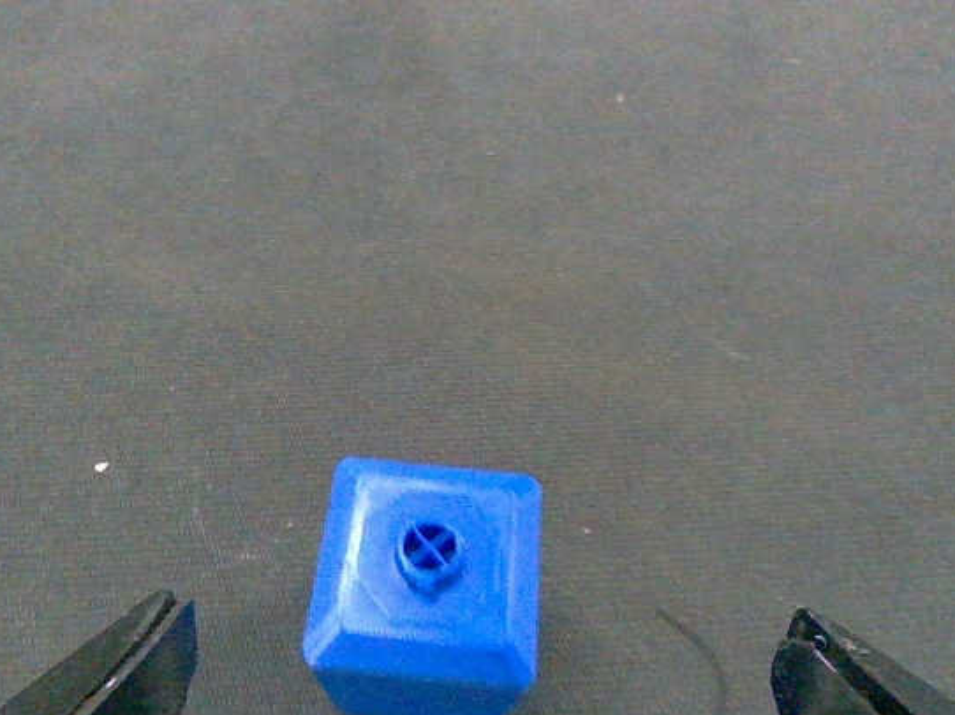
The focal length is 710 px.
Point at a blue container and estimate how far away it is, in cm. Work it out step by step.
Position in the image: (421, 620)
Endpoints: (316, 584), (538, 606)
Apparent size = √((538 − 316)² + (606 − 584)²) = 223 px
Physical size ≈ 4.5 cm
Depth = focal length × physical size / apparent size = 710 × 4.5 / 223 = 14.3 cm
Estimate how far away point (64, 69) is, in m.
0.348
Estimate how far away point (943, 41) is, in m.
0.387
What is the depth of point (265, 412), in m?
0.245
